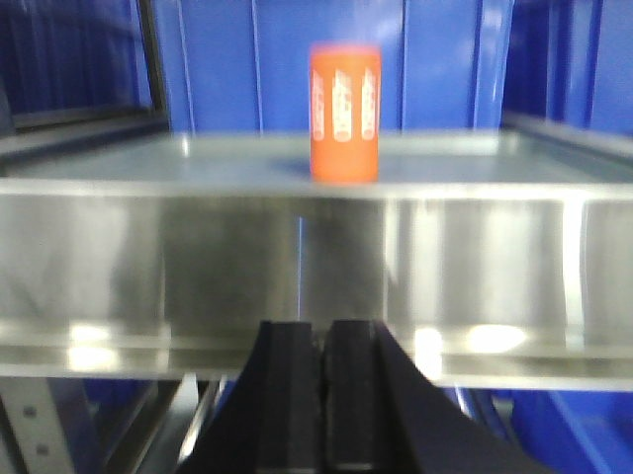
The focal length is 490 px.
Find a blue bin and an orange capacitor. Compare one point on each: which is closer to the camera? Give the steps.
Blue bin: at (548, 424), depth ≈ 75.8 cm
Orange capacitor: at (343, 69), depth ≈ 29.0 cm
Depths: 29.0 < 75.8
Closer to the camera: orange capacitor
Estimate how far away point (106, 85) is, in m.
0.897
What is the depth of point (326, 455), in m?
0.076
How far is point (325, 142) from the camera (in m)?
0.308
